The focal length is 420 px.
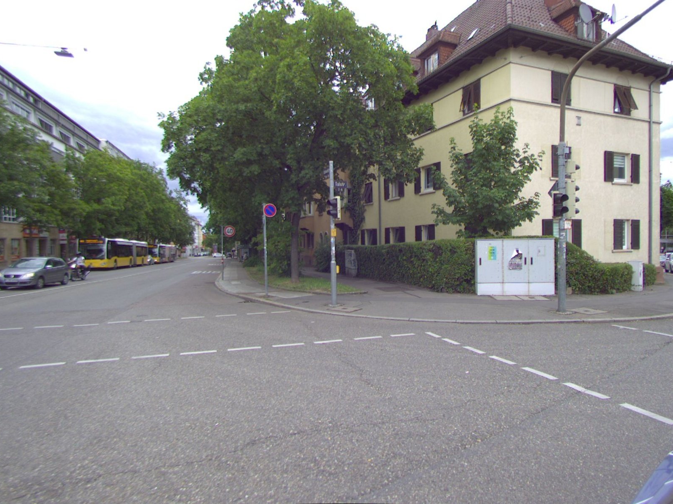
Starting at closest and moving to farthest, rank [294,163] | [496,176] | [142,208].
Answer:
[496,176], [294,163], [142,208]

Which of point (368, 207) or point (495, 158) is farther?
point (368, 207)

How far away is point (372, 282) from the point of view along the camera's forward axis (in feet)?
57.1

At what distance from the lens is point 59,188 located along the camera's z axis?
1569 inches

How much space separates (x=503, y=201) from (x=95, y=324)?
12.2 meters

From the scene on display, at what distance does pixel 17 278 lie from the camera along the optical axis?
19.1m

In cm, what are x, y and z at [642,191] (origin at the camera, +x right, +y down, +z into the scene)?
(1396, -265, 1867)

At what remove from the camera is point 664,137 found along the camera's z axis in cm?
1918

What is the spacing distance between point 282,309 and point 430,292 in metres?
4.71

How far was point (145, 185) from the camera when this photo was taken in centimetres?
6593

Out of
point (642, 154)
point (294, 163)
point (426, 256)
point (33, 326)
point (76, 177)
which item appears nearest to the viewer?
point (33, 326)

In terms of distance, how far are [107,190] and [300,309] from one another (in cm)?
4535

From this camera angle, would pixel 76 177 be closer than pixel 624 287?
No

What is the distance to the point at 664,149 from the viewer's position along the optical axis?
19158 mm

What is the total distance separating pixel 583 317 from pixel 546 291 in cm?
368

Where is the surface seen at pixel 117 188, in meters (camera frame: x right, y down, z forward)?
(-26.02, -7.27, 50.46)

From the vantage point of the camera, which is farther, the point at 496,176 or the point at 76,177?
the point at 76,177

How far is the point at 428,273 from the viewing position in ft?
47.2

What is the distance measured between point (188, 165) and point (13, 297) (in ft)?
28.0

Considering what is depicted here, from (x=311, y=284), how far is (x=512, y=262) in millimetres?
7241

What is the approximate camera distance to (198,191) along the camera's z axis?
678 inches

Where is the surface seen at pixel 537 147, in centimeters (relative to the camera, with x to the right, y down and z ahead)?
(795, -398, 1626)

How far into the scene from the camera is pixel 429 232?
71.1 feet
